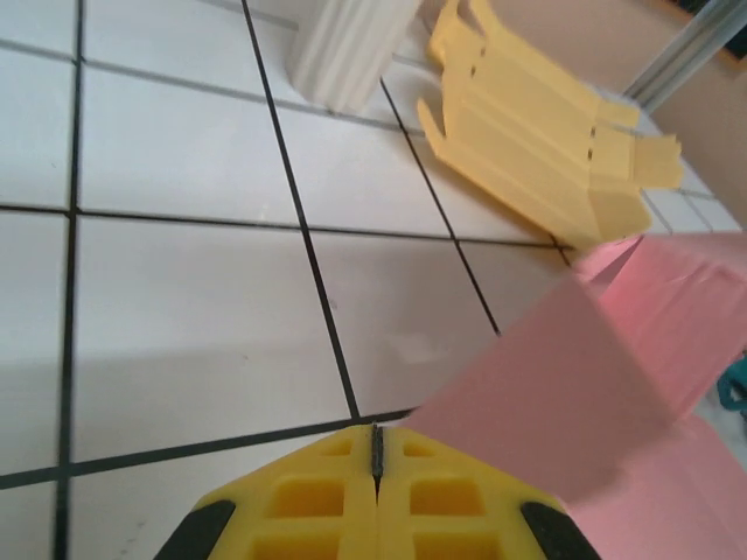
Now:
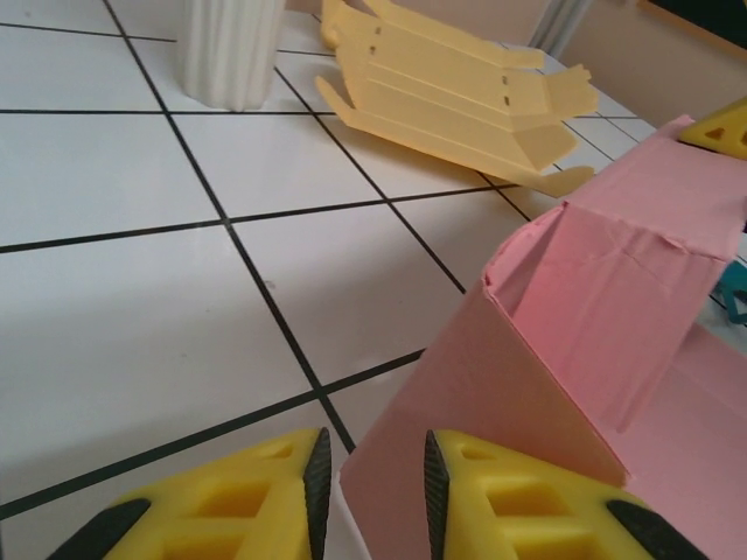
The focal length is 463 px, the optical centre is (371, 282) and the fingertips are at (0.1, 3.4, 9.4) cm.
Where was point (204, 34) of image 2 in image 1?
[327, 36]
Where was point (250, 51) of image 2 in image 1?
[367, 59]
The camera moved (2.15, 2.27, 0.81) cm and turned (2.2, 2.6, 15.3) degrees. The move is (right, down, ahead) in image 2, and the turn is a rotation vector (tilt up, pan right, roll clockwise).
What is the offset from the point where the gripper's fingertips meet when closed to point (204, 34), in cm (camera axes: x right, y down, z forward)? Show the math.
Match in image 1: (327, 36)
Lens distortion: small
Corrected for the turn = (327, 36) rotated by (-2.2, -2.6, -15.3) degrees = (246, 79)
Shift in y = 79 - 34 = 45 px
Pixels from centre = 79 - 282 = -203 px
Depth = (focal length · move down - pixels from centre · move ahead) / shift = (463 · 2.27 - (-203) · 0.81) / 45 = (1051.01 - (-164.43)) / 45 = 1215.44 / 45 = 27.0 cm
Right of the camera ≈ -9.8 cm
Down from the camera ≈ -14.7 cm
Offset = (right, down, depth) - fingertips = (-9.8, -14.7, 27.0) - (0.1, 3.4, 9.4) = (-9.9, -18.1, 17.6) cm
Between the fingers? no
